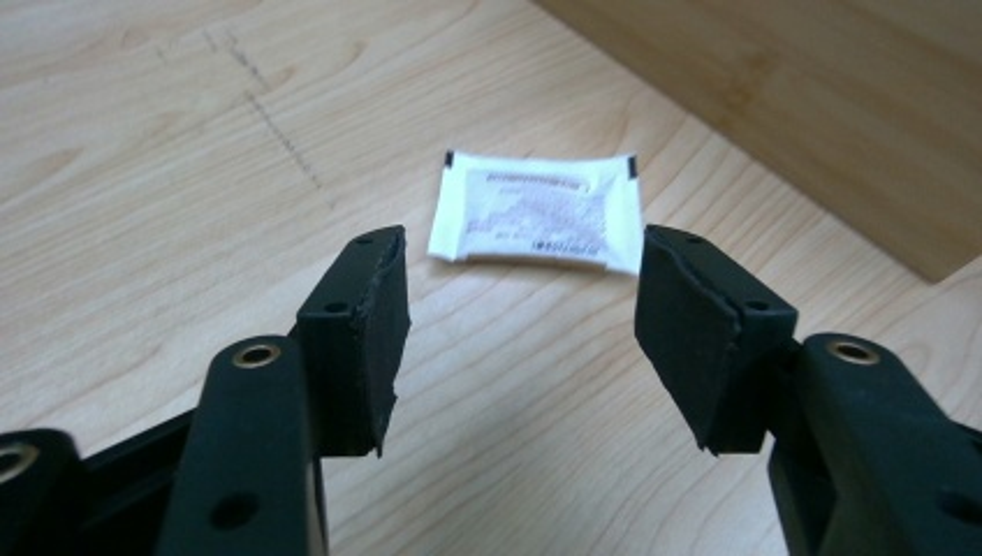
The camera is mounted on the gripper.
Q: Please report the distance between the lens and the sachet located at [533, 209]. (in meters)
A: 0.163 metres
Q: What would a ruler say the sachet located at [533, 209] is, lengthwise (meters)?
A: 0.066 metres
